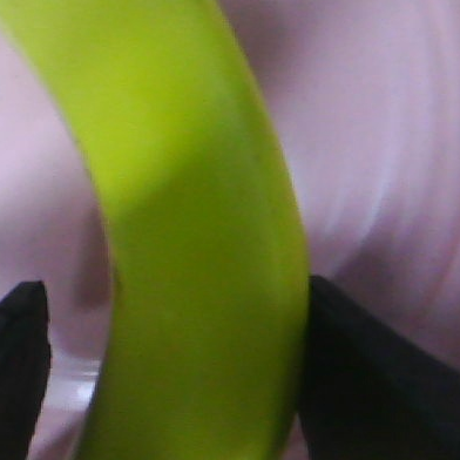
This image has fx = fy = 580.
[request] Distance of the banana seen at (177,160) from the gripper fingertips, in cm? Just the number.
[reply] 4.5
